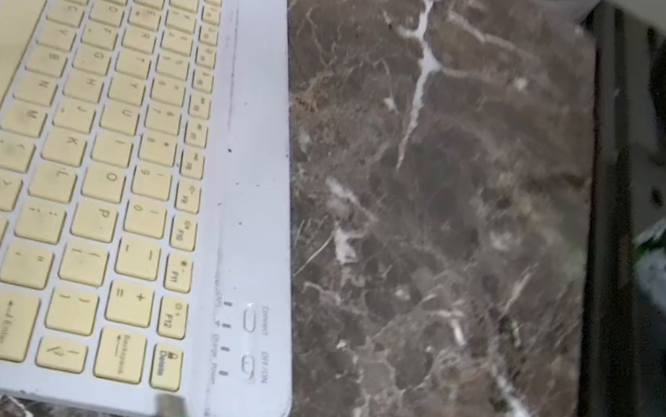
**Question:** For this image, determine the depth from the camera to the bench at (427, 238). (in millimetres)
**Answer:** 238

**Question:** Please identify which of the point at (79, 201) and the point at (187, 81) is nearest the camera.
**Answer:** point at (79, 201)

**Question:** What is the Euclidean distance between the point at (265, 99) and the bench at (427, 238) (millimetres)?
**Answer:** 94

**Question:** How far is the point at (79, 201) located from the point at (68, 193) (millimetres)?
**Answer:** 5

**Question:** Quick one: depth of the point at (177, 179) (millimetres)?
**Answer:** 189

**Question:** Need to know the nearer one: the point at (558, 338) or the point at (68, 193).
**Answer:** point at (68, 193)

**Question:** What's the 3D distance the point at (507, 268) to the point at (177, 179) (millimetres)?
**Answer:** 153

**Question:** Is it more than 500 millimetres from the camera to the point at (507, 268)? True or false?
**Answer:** False

